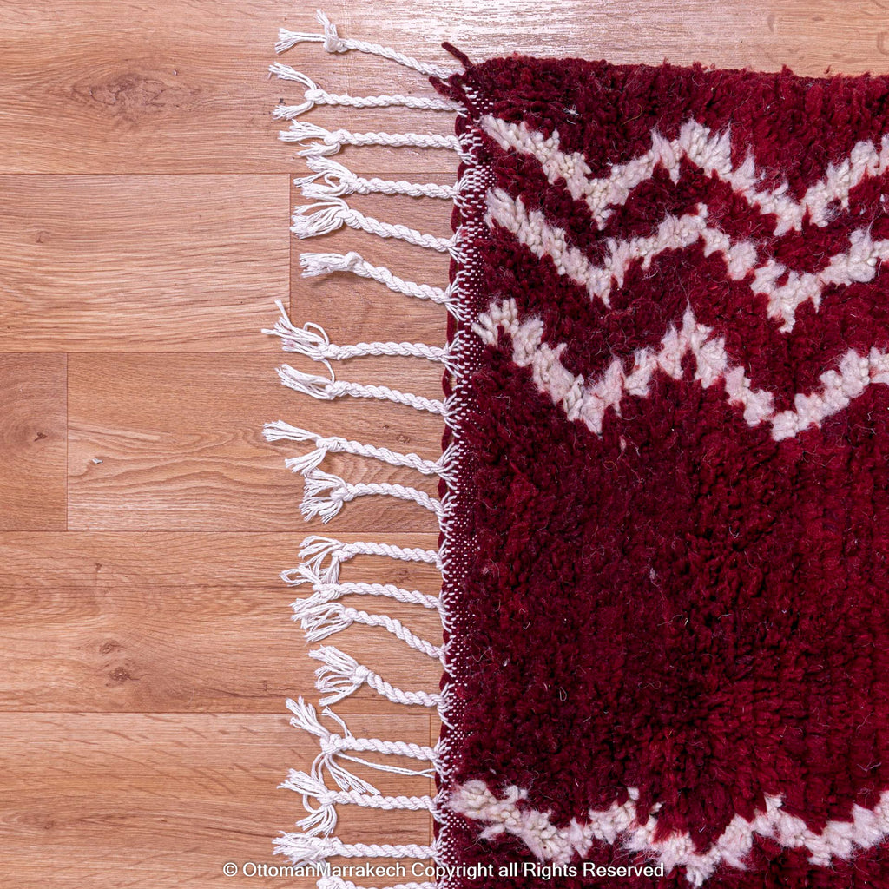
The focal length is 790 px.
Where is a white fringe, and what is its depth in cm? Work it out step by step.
Position in the image: (332, 485)
Edges: (351, 884), (364, 43)
Size in pixels = sqrt((364 - 351)^2 + (884 - 43)^2) = 841 px
Real size: about 46.0 cm
Distance from the camera = focal length * real size / size in pixels = 790 * 46.0 / 841 = 43.2 cm
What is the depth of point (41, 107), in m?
0.446
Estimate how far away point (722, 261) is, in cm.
42.1
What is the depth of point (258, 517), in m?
0.441
